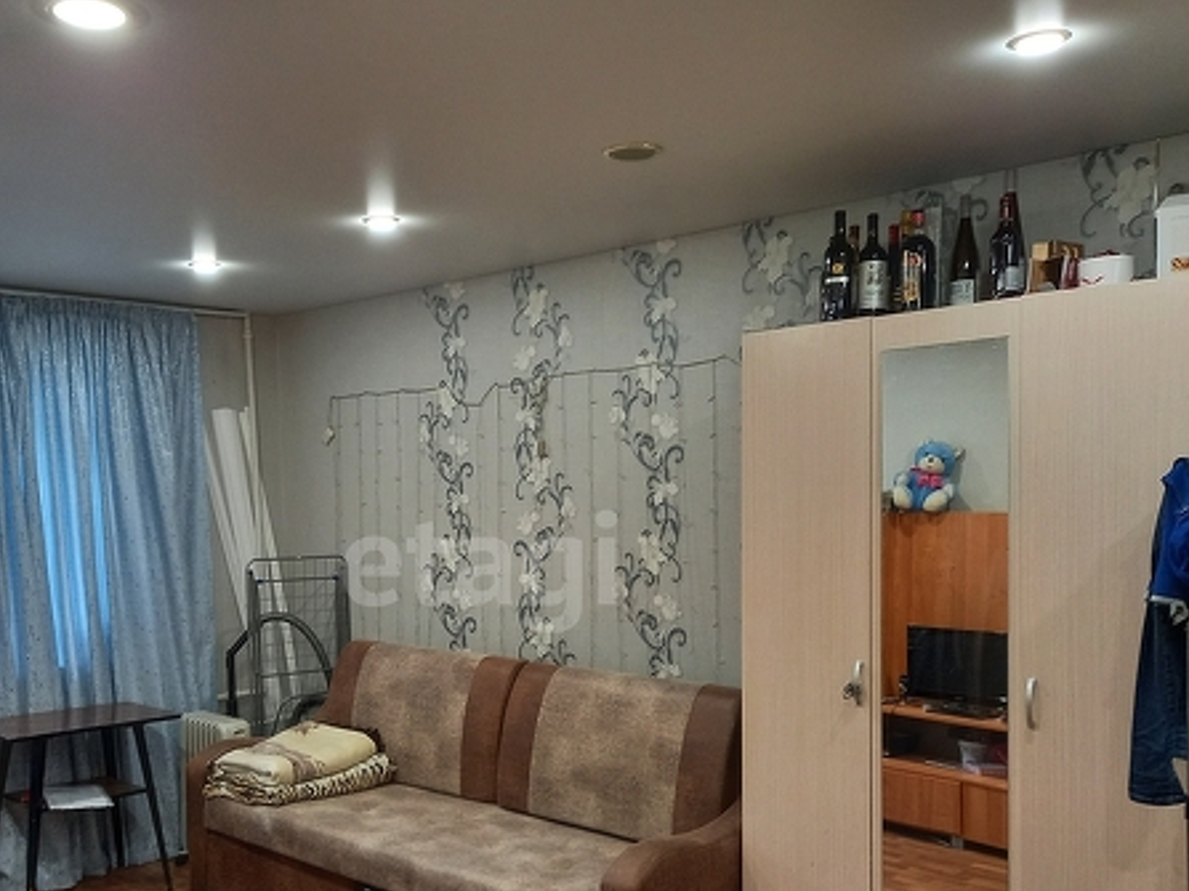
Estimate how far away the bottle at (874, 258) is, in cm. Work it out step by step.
Endpoints: (871, 212), (871, 315)
Real span ≈ 27.3 cm
Span in pixels = 315 - 212 = 103 px
Focal length ≈ 1230 px
Distance from the camera = focal length * real span / span in pixels = 1230 * 27.3 / 103 = 326.0 cm
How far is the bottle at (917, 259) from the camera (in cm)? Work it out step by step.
Endpoints: (920, 208), (919, 310)
Real span ≈ 26.2 cm
Span in pixels = sqrt((920 - 919)^2 + (310 - 208)^2) = 102 px
Distance from the camera = focal length * real span / span in pixels = 1230 * 26.2 / 102 = 315.9 cm
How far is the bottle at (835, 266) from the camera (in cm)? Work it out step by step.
Endpoints: (841, 210), (834, 321)
Real span ≈ 30.1 cm
Span in pixels = sqrt((841 - 834)^2 + (321 - 210)^2) = 111 px
Distance from the camera = focal length * real span / span in pixels = 1230 * 30.1 / 111 = 333.5 cm
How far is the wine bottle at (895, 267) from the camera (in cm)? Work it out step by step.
Endpoints: (895, 223), (894, 312)
Real span ≈ 24.2 cm
Span in pixels = sqrt((895 - 894)^2 + (312 - 223)^2) = 89 px
Distance from the camera = focal length * real span / span in pixels = 1230 * 24.2 / 89 = 334.4 cm
